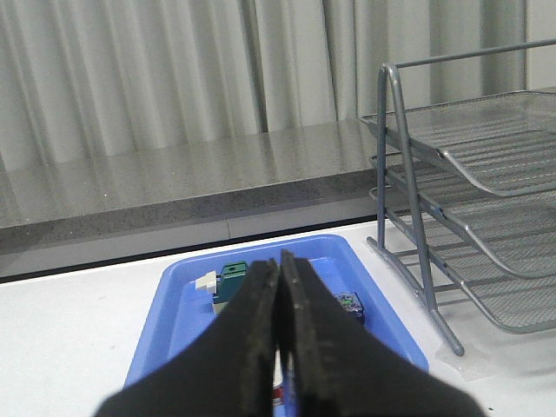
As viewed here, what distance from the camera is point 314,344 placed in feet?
0.240

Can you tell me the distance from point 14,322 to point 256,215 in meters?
0.378

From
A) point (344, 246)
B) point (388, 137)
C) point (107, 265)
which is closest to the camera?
point (388, 137)

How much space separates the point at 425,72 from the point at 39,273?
3.818ft

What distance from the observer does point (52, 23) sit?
1.207m

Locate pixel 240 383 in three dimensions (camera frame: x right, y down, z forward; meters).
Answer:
(-0.006, 0.029, 0.063)

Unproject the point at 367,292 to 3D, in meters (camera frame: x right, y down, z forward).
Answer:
(0.098, 0.114, 0.471)

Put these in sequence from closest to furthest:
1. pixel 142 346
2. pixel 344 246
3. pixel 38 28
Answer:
pixel 142 346 → pixel 344 246 → pixel 38 28

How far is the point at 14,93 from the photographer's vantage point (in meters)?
1.246

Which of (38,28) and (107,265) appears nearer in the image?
(107,265)

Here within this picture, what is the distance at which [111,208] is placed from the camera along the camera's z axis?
71.0 centimetres

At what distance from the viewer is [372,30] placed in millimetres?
1295

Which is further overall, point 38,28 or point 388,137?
point 38,28

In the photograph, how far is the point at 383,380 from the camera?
0.064m

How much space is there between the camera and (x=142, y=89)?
50.39 inches

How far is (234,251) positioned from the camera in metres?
0.625

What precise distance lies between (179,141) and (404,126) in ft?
3.334

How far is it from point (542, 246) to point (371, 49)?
0.935 meters

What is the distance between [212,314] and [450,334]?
0.892 ft

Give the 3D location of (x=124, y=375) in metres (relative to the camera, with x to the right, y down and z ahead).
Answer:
(-0.159, 0.193, 0.444)

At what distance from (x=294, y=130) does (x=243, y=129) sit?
0.173 m

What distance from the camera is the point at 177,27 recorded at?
1.246m

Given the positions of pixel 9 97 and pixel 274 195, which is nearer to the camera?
pixel 274 195
